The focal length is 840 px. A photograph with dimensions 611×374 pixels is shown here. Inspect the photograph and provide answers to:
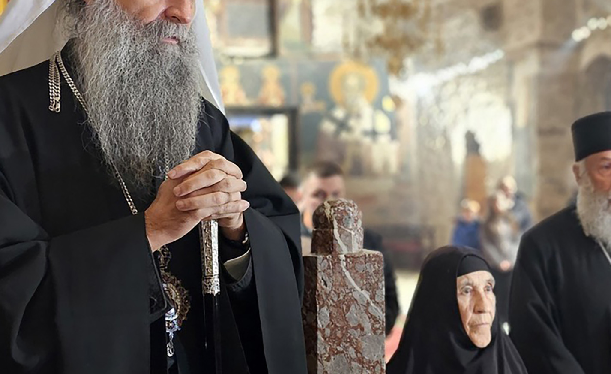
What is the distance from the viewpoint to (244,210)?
1916 millimetres

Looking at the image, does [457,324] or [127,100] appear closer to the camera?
[127,100]

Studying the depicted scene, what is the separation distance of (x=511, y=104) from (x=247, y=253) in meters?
12.4

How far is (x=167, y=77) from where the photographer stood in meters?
2.09

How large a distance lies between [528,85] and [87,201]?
1188cm

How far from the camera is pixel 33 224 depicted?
1.81 m

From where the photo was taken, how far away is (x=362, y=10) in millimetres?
12405

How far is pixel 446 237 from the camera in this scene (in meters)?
17.1

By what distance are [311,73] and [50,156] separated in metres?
15.3

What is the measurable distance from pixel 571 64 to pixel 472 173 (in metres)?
3.46

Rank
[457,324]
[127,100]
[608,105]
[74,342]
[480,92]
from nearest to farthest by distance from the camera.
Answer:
[74,342], [127,100], [457,324], [608,105], [480,92]

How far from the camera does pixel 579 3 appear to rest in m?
12.1

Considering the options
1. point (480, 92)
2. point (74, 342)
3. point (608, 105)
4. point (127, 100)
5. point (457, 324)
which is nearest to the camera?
point (74, 342)

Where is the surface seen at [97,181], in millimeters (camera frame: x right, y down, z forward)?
(-503, -14, 2015)

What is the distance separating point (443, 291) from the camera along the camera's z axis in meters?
2.60

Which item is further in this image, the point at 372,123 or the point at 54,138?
the point at 372,123

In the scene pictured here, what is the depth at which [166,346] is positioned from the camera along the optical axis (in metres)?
1.96

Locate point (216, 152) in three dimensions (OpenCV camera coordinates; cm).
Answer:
(-24, -10, 228)

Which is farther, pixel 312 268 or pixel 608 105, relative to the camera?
pixel 608 105

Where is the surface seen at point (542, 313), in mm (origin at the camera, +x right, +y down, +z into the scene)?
(899, 479, 3211)

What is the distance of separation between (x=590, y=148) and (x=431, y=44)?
44.0ft

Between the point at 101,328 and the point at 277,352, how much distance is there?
1.41ft

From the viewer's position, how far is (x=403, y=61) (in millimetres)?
15075
